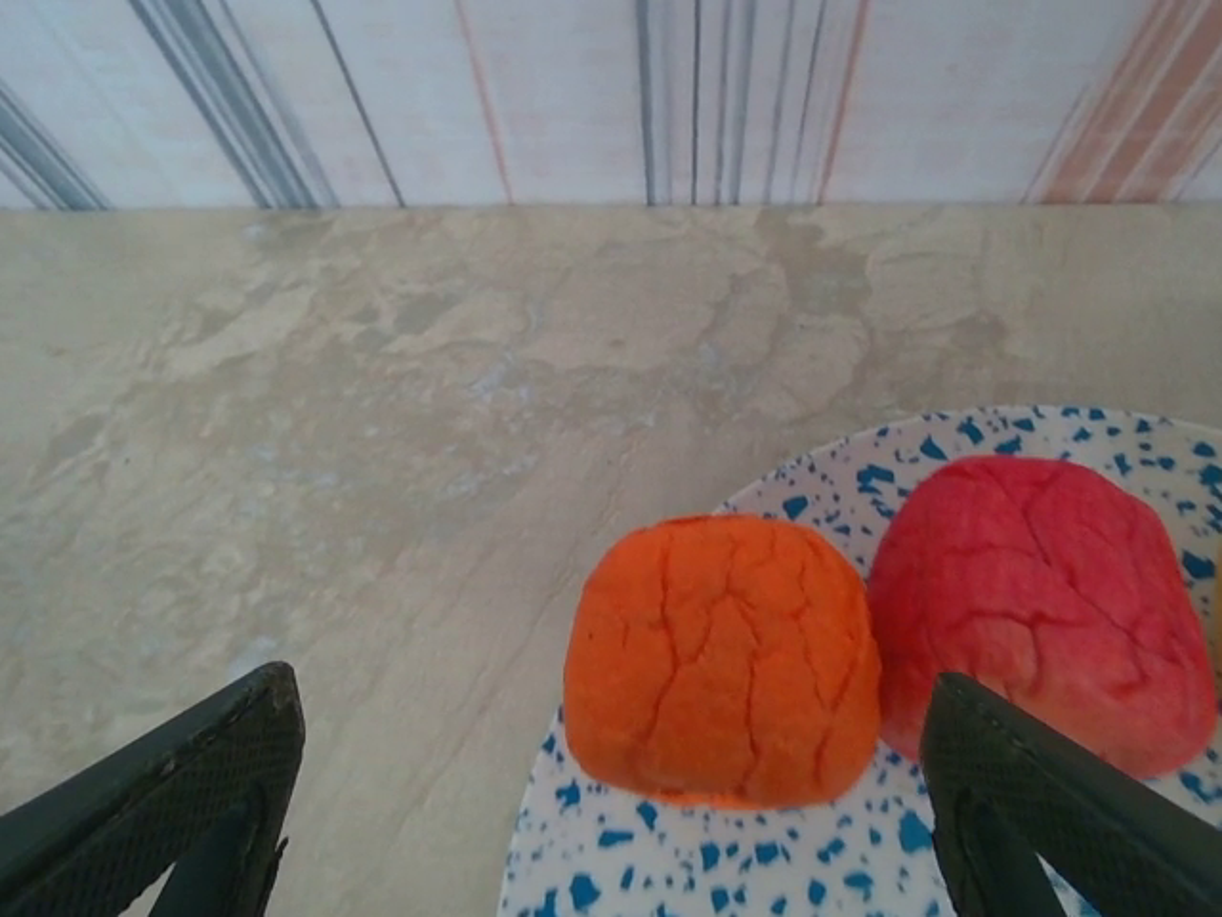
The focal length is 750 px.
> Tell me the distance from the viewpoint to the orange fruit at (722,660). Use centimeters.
Maybe 12.7 cm.
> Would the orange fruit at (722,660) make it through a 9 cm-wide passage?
Yes
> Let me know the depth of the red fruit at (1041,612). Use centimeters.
12.2 cm or so.
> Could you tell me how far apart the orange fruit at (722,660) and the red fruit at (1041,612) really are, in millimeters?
About 53 mm.
